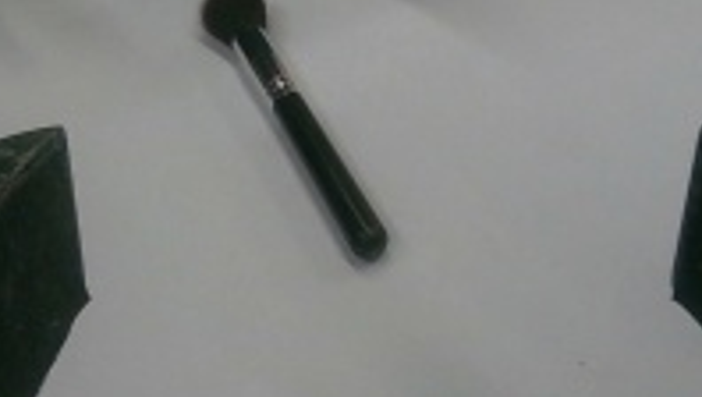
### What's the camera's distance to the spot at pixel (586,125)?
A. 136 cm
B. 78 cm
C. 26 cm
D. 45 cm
C.

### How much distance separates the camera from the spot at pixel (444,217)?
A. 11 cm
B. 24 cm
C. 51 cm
B.

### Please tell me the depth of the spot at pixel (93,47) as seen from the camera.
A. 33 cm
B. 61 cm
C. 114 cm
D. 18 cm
A.

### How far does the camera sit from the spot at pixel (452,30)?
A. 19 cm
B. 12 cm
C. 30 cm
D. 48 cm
C.

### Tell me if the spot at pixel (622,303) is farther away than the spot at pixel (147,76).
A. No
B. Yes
A.

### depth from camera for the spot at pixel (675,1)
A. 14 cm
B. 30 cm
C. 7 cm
B.

